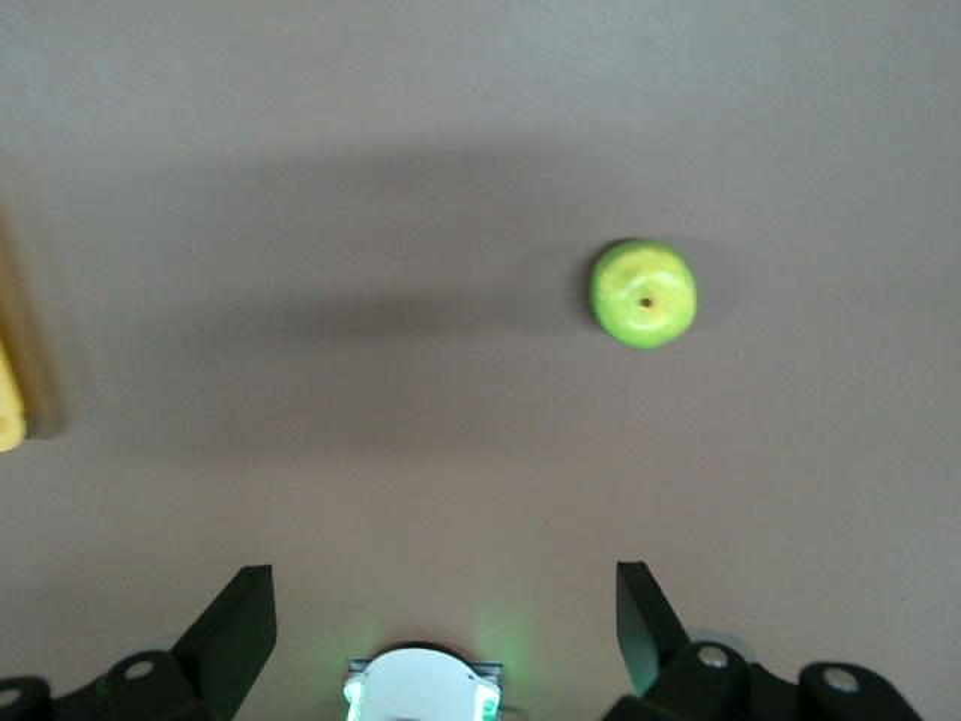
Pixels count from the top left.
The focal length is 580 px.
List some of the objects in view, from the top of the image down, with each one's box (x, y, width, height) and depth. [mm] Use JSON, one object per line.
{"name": "green apple", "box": [590, 239, 107, 109], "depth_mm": 427}
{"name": "yellow plastic object", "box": [0, 341, 26, 111], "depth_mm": 542}

